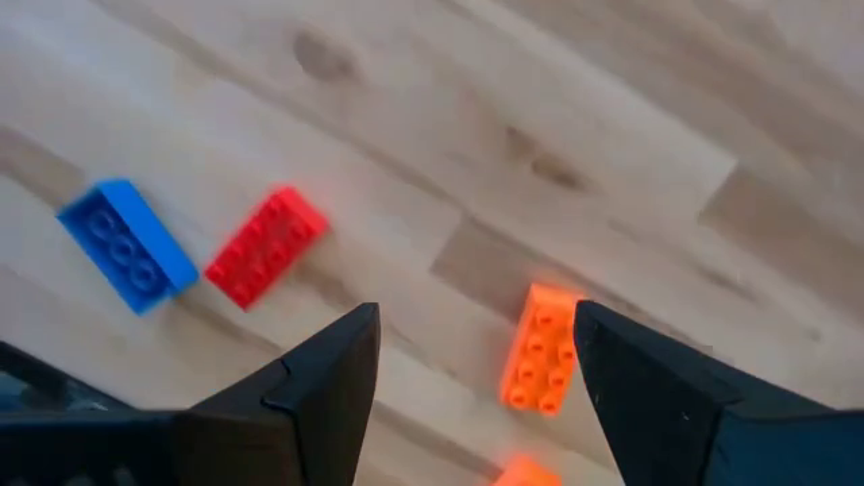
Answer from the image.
### A hand reaching in from which edge of the photo is less likely to knock the red block @ [265, 243], right or left?
Right.

### Scanning the image right to left, which of the orange block @ [543, 346] or the red block @ [265, 243] would the arm reach last?
The red block.

### If this photo were flipped upside down, would the orange block @ [543, 346] appear below the blue block @ [127, 243]?
No.

### Suppose the orange block @ [543, 346] gets towed away from the blue block @ [127, 243]. Which side of the orange block @ [543, 346] is at the back, right or left?
Left.

### Would you agree or disagree with calling it a mistake to say the blue block @ [127, 243] is left of the gripper from the camera's view?
Disagree.

